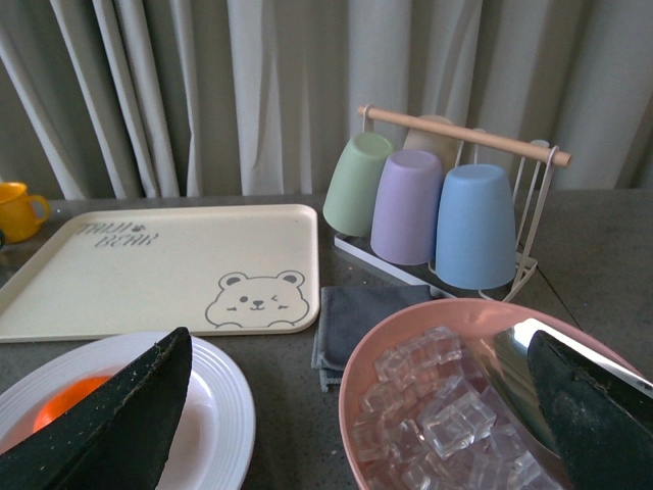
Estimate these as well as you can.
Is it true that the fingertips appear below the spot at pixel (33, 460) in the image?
no
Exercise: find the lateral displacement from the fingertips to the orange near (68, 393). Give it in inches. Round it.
left by 8
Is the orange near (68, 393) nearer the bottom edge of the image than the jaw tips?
yes
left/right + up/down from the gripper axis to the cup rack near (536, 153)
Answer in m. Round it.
right by 0.19, then down by 0.04
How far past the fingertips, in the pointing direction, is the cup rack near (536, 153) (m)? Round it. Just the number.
0.30
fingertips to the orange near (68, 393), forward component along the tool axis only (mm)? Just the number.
134
